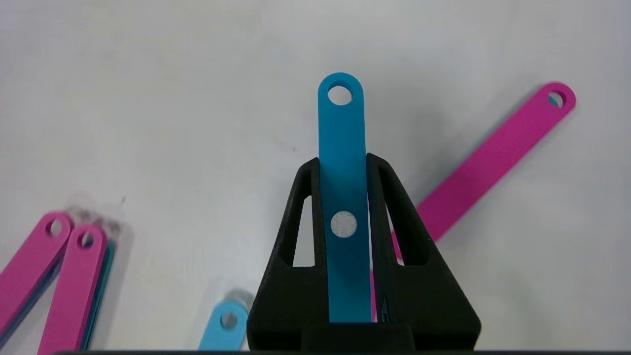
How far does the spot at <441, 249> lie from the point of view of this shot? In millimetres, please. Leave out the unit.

176

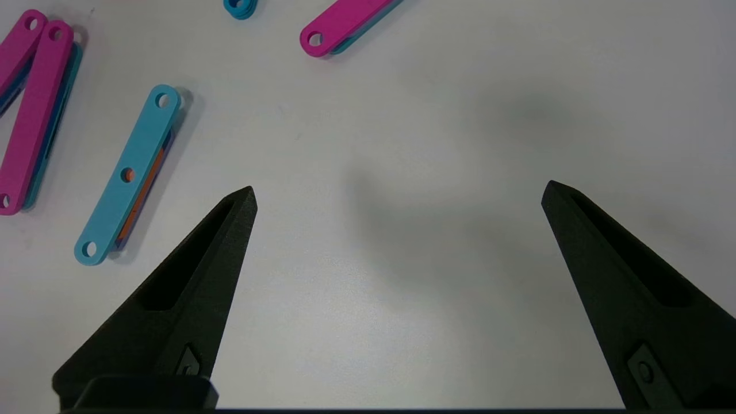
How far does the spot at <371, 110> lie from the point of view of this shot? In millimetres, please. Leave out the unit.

219

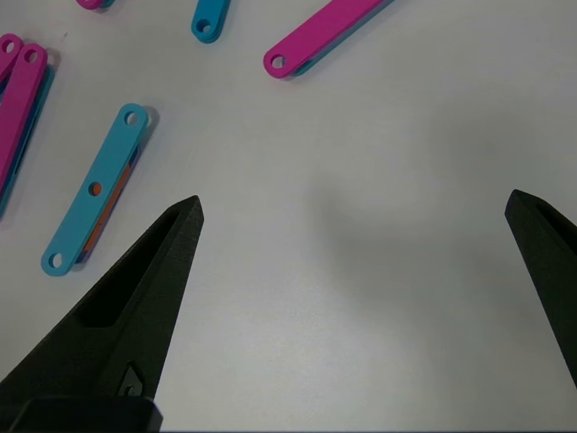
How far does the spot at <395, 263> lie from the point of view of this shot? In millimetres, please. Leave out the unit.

223

